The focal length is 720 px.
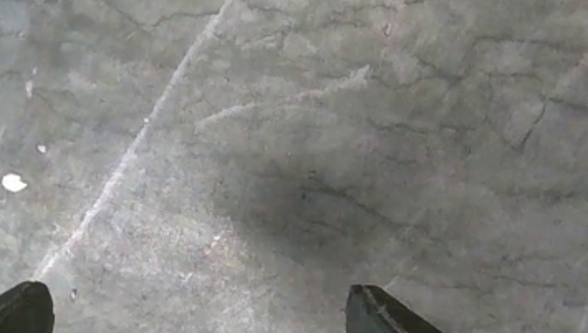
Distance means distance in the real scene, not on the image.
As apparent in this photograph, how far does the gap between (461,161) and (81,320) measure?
0.385 feet

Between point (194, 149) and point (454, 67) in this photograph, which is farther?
point (194, 149)

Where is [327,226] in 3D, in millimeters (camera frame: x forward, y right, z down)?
(181, 8, 15)

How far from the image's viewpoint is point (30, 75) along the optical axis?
0.662 feet

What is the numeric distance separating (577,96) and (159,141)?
0.334 ft

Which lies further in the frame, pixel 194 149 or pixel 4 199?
pixel 4 199

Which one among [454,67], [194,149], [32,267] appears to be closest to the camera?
[454,67]

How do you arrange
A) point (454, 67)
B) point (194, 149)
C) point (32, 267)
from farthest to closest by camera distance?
1. point (32, 267)
2. point (194, 149)
3. point (454, 67)

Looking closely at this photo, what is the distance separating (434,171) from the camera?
0.171 metres

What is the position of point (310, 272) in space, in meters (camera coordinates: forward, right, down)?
(0.183, 0.004, 0.027)

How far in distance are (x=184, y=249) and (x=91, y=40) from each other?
62 millimetres

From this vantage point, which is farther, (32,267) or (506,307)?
(32,267)

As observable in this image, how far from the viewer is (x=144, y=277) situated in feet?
0.651

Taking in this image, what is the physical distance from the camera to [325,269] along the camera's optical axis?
0.182 meters

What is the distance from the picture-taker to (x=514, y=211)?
167 mm

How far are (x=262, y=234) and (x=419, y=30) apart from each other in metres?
0.063

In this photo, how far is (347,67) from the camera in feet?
0.573

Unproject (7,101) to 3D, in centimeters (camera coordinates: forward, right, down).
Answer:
(20.5, -8.4, -1.9)

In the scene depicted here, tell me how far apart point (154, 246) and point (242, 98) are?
4.8 cm

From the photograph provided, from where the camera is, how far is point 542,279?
0.167 metres

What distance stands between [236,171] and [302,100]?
25 millimetres

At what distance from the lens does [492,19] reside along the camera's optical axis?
0.538ft

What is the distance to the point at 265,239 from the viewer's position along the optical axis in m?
0.186
